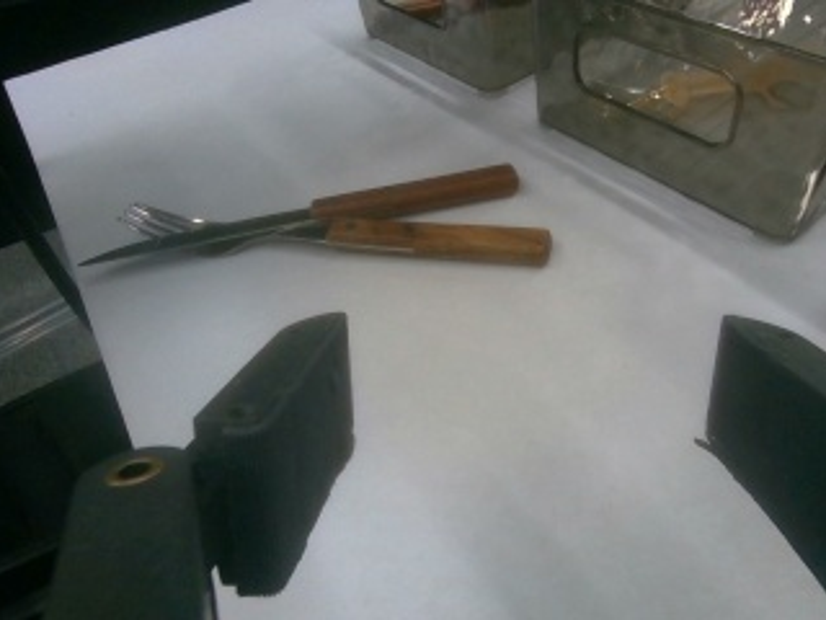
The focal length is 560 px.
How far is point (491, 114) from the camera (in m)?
0.32
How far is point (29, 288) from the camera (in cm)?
122.6
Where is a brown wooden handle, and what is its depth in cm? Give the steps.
Pixel: (489, 244)
Edge pixels: (326, 235), (550, 247)
Size in the image = sqrt((550 - 326)**2 + (247 - 235)**2) = 224 px
Actual size ~ 9.8 cm
Depth = focal length * actual size / size in the image = 560 * 9.8 / 224 = 24.5 cm
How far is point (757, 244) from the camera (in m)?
0.23
